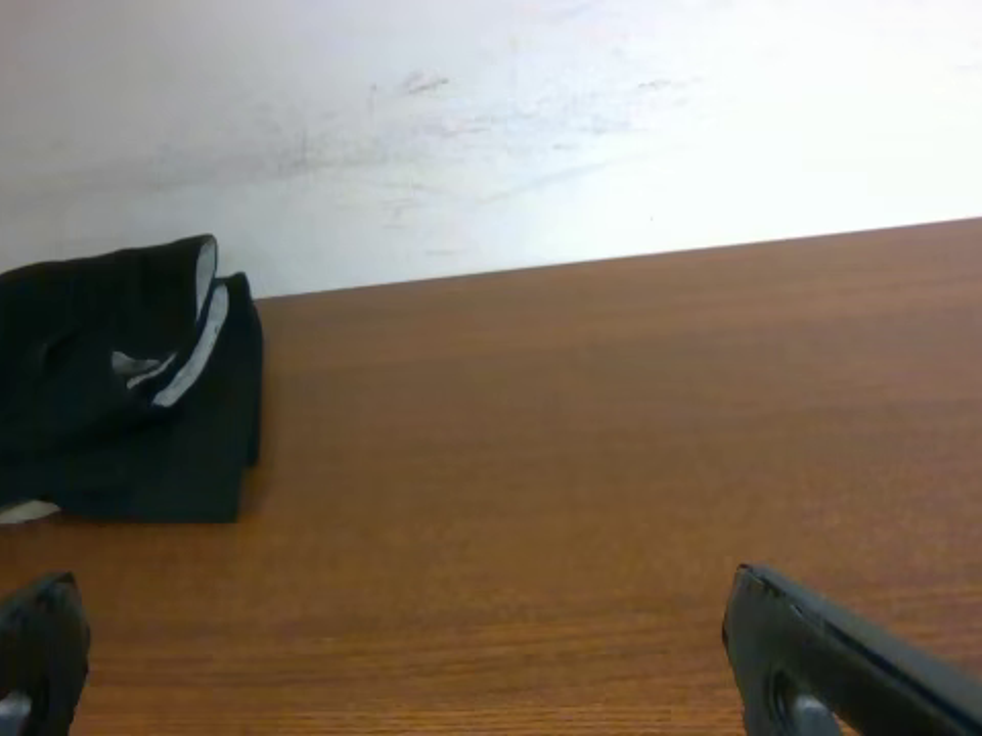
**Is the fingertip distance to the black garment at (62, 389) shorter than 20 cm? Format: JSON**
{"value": false}

